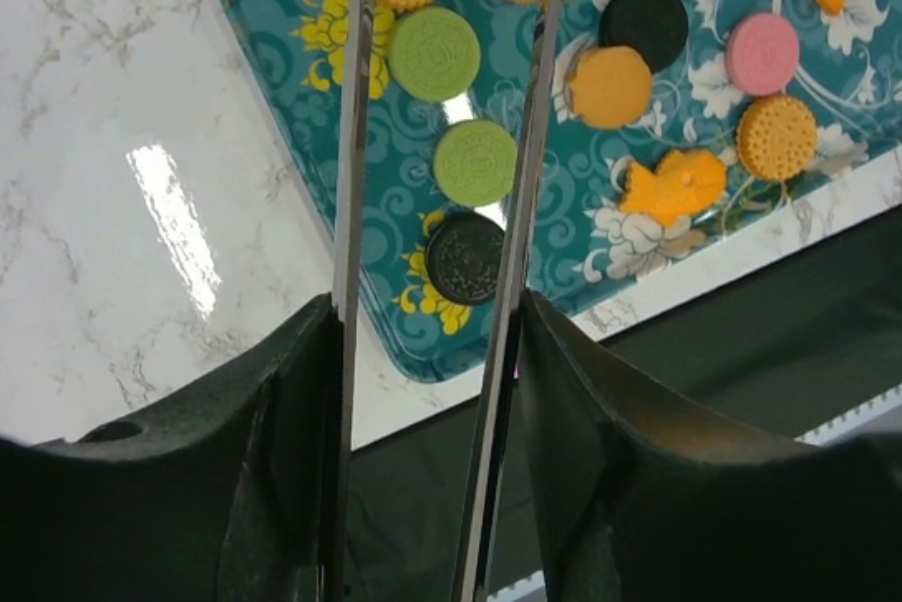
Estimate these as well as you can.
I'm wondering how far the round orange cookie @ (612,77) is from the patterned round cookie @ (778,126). Looks like 11.1cm.
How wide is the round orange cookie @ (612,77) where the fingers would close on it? I'd estimate 3.9cm.
